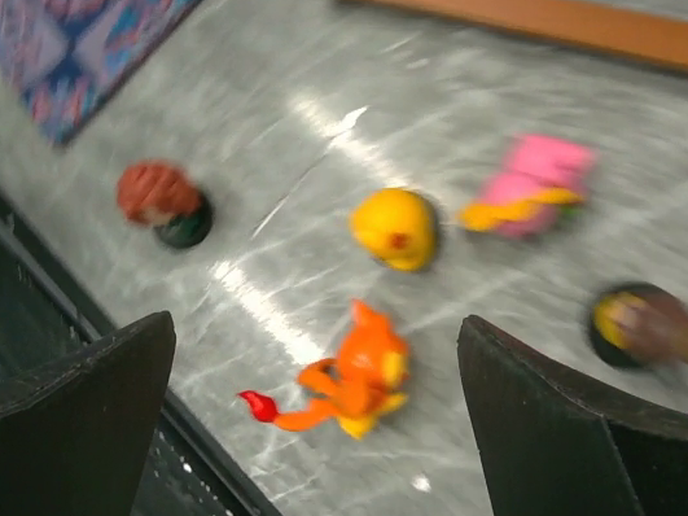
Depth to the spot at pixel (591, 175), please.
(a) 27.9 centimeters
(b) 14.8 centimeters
a
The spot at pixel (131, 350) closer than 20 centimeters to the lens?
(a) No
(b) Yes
b
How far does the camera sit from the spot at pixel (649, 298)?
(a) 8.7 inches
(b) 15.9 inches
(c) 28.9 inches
a
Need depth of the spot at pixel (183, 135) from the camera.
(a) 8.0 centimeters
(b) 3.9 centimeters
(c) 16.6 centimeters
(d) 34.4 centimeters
d
